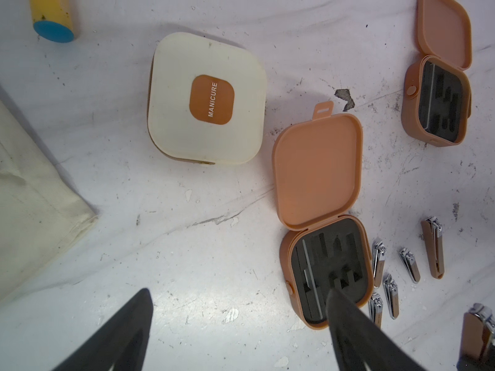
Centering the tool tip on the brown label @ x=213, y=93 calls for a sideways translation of 2.8 cm left.
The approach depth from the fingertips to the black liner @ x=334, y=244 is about 12.7 cm.
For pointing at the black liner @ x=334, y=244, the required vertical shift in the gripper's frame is down.
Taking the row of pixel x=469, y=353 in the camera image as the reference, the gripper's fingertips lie above it.
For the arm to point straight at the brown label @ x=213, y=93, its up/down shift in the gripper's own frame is 7.0 cm up.
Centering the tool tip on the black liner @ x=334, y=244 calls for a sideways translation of 10.8 cm right.
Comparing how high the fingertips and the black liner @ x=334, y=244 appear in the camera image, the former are lower.
